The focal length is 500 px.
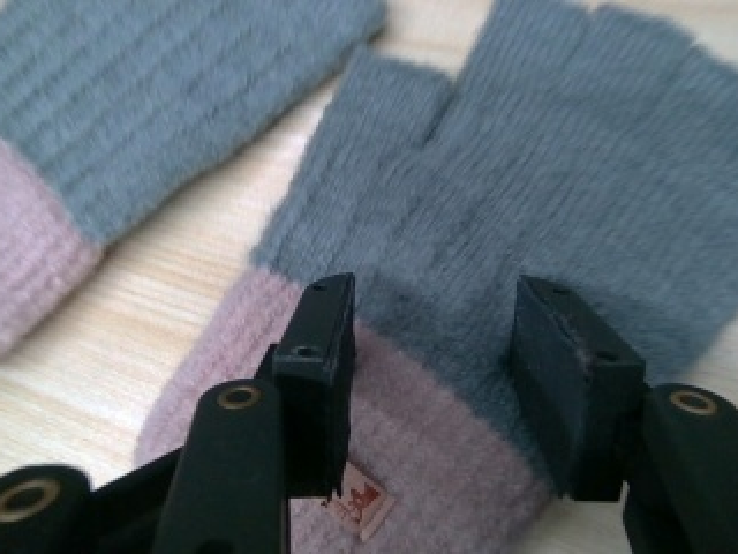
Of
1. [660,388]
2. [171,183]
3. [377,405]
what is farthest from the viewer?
[171,183]

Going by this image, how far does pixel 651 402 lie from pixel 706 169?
78 millimetres

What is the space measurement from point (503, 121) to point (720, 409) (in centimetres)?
8.7

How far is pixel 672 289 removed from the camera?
0.11m

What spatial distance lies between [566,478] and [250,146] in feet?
0.38

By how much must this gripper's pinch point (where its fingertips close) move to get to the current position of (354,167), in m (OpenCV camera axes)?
(-0.016, -0.034, 0.016)

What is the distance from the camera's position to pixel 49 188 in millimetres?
136

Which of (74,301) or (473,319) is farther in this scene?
(74,301)

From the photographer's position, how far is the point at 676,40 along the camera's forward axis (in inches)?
4.68

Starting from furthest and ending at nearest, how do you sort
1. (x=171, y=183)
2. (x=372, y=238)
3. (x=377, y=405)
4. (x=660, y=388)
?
1. (x=171, y=183)
2. (x=372, y=238)
3. (x=377, y=405)
4. (x=660, y=388)

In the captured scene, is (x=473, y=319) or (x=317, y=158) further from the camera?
(x=317, y=158)

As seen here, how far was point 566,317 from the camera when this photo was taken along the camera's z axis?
0.243 ft

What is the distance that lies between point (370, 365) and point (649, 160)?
0.08m

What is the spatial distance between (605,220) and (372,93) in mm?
66

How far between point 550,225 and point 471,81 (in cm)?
5.0

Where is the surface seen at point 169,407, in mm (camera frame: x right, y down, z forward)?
(-42, 28, 107)

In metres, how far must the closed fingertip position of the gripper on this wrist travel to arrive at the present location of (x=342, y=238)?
0.03

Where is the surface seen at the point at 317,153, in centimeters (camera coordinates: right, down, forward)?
(-1.3, -3.2, 13.0)

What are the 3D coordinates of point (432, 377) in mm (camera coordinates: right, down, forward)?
(12, 18, 91)

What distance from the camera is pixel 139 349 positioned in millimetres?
135

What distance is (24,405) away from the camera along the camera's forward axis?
13.9cm

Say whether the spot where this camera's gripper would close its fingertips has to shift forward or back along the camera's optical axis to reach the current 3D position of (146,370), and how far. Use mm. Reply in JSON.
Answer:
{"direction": "forward", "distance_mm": 21}

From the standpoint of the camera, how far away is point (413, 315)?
96mm

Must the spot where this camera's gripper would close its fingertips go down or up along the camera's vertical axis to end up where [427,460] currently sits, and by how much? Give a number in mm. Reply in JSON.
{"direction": "down", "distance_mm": 24}

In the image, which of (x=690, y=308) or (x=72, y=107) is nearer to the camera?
(x=690, y=308)

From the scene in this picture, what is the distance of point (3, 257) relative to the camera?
0.432 ft

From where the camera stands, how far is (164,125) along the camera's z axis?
136 millimetres
